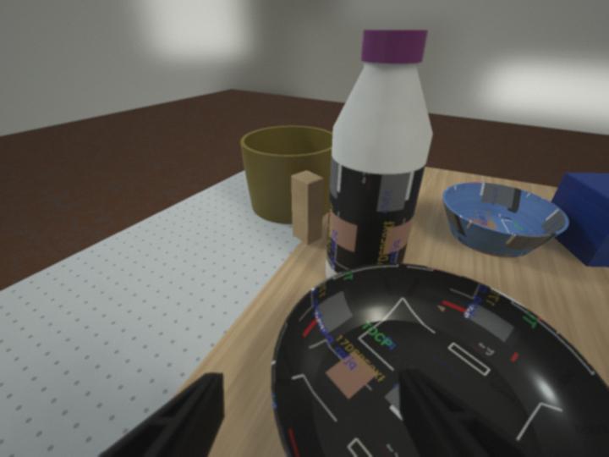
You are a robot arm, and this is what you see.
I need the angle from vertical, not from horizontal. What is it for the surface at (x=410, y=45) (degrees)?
0
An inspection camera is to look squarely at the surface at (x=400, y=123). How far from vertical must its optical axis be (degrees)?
65
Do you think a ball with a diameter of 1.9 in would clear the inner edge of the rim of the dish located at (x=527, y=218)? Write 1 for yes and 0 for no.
1
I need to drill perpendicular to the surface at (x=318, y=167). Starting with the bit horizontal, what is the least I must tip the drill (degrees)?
2
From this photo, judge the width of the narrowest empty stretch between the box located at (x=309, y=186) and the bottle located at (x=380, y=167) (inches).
1.0
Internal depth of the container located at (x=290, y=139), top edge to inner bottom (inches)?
2.6
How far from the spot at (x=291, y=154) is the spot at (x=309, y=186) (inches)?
4.6
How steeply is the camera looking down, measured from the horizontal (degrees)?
33
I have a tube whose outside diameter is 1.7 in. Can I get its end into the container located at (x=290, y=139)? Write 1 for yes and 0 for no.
1
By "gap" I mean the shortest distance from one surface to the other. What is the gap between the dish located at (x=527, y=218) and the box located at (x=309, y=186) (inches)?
4.1
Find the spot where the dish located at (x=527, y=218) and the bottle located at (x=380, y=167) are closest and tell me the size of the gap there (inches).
2.3
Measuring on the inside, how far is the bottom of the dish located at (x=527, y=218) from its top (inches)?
1.0
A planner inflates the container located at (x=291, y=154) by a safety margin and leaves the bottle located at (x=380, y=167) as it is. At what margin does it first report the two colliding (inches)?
2.0
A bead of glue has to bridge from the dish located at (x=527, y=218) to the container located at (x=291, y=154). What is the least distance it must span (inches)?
3.8
